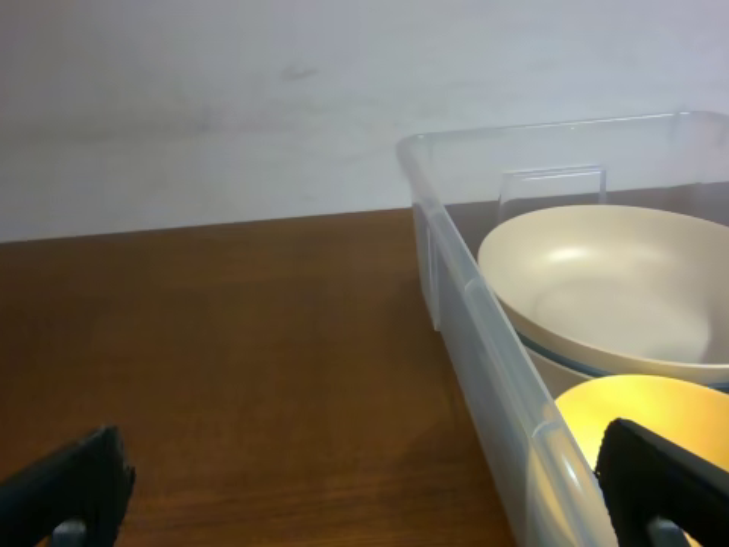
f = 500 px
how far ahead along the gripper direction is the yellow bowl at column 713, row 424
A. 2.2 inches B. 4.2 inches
B
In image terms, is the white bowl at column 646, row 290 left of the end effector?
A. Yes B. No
B
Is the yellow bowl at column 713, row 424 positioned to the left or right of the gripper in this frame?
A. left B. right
B
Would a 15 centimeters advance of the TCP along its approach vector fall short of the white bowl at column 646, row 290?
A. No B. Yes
B
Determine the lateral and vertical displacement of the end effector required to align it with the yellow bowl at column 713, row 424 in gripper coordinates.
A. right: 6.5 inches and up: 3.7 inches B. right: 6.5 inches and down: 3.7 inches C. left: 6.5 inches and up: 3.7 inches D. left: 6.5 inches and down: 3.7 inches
B
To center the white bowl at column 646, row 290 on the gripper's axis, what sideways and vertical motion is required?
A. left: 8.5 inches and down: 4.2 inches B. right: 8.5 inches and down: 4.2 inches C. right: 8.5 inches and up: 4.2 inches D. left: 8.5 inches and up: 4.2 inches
B
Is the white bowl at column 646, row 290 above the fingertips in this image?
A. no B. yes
B
